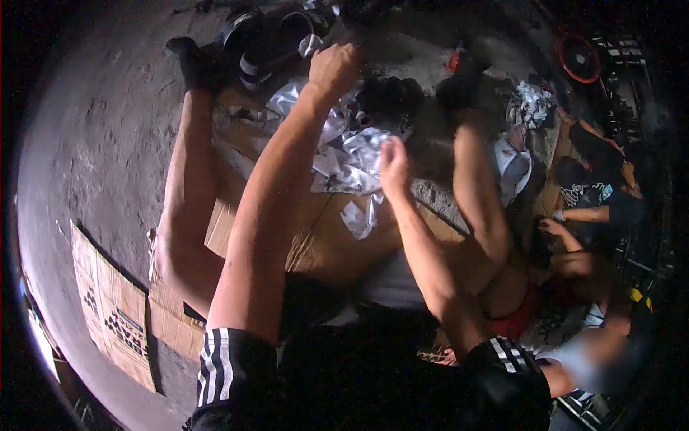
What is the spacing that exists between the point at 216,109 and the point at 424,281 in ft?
2.00

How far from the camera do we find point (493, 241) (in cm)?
48.6

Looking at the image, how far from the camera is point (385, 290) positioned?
51.2 centimetres

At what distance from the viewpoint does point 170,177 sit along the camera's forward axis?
341mm

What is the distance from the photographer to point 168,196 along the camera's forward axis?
1.118 ft

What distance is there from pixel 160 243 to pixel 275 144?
0.34 metres

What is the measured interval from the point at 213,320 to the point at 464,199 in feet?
1.86

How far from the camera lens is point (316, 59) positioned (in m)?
0.30

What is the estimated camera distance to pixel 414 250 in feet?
1.42

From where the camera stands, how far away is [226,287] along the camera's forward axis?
0.608 feet

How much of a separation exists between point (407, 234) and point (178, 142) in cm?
53.3

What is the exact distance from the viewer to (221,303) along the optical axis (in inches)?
6.94

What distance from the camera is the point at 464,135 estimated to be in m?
0.51

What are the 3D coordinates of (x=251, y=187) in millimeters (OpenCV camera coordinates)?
(-108, -33, 222)

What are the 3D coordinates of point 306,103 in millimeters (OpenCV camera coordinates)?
(-58, -150, 259)

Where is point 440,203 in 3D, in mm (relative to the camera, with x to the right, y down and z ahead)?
(256, -41, 596)
